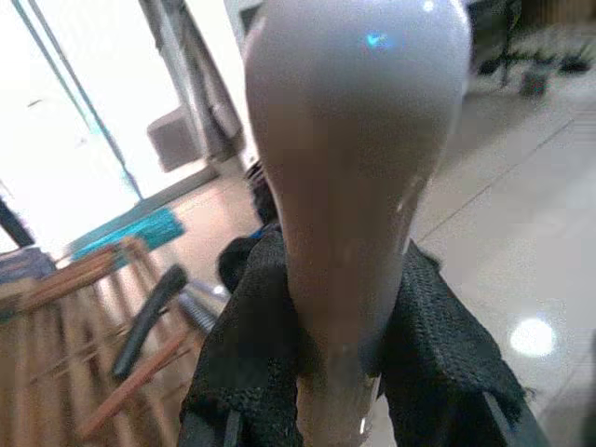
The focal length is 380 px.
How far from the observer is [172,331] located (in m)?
0.61

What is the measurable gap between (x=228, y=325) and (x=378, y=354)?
1.09 inches

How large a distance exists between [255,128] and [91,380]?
0.65 m

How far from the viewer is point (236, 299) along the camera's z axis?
6.8cm

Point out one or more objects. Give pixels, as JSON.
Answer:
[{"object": "pale beige broom handle", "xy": [358, 158]}]

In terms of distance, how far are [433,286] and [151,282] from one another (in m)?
0.76

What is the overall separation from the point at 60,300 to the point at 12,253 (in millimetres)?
329

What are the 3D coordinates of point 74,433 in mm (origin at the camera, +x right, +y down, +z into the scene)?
(-300, 279, 499)

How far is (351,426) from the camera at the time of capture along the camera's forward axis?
92 millimetres

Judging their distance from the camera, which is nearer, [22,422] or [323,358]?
[323,358]

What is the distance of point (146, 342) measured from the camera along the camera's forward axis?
1.970 ft

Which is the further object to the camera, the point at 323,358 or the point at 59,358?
the point at 59,358

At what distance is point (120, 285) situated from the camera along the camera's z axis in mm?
768

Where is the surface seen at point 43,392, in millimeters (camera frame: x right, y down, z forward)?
(-384, 254, 563)

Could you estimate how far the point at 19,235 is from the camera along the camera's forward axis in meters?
1.30

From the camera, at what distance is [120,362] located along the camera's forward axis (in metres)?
0.53

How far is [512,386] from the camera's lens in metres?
0.06

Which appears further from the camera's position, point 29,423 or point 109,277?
point 109,277
